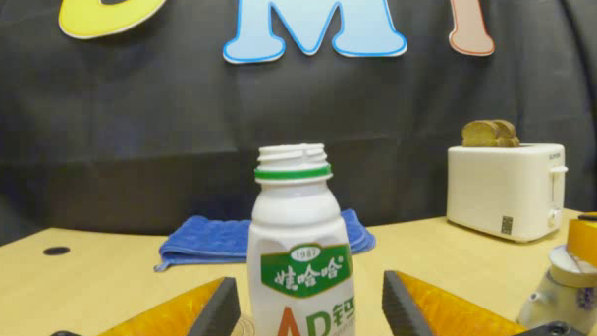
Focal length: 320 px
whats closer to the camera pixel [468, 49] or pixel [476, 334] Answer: pixel [476, 334]
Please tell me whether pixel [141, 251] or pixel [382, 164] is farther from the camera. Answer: pixel [382, 164]
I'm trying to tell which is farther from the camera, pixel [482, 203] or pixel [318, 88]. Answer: pixel [318, 88]
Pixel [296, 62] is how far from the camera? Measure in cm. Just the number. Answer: 57.0
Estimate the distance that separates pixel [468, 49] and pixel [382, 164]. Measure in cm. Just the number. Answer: 37.4
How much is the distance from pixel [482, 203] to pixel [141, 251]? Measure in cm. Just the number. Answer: 61.9
